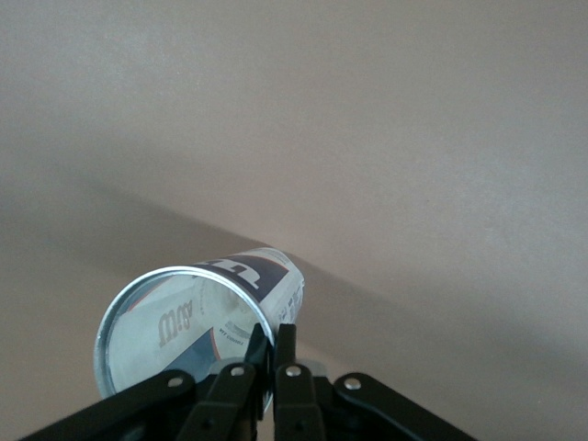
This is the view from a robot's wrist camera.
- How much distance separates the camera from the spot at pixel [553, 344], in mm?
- 347mm
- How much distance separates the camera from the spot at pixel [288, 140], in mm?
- 328mm
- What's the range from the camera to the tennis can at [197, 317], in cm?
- 22.5cm
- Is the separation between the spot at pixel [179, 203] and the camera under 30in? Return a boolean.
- true
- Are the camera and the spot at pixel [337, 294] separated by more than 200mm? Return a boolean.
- true
